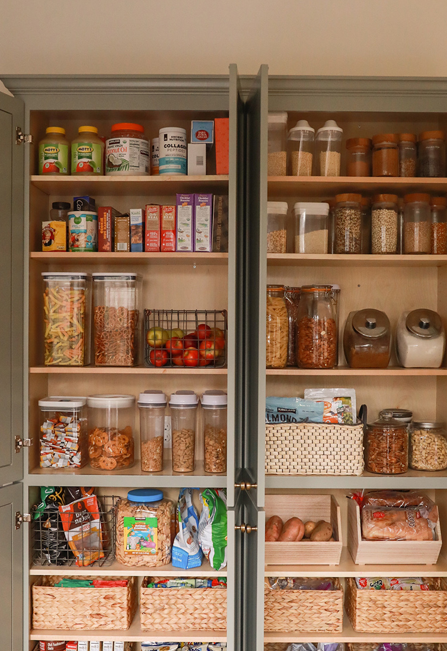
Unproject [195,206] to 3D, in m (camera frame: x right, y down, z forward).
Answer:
(-0.10, -0.41, 2.33)

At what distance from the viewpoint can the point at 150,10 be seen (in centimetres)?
275

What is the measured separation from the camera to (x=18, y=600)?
2.29 metres

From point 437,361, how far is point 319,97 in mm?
1014

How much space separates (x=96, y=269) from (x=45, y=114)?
0.58 metres

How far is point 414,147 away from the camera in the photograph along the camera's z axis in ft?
7.79

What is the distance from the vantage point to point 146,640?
2.26m

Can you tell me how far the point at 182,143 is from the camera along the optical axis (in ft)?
7.73

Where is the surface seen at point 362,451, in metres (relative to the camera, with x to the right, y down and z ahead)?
(0.51, 0.46, 2.35)

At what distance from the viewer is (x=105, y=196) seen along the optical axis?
2619mm

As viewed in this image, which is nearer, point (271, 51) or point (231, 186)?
point (231, 186)

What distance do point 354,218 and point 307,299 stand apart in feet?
1.09

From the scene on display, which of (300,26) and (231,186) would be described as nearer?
(231,186)

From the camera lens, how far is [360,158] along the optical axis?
2.39 metres

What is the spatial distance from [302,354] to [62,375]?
96 cm

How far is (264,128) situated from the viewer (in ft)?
6.57

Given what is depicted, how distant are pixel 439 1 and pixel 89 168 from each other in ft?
5.21

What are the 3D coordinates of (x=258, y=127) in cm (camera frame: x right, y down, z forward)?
(12, -65, 221)

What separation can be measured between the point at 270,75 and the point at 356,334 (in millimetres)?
944

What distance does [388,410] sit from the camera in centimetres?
243
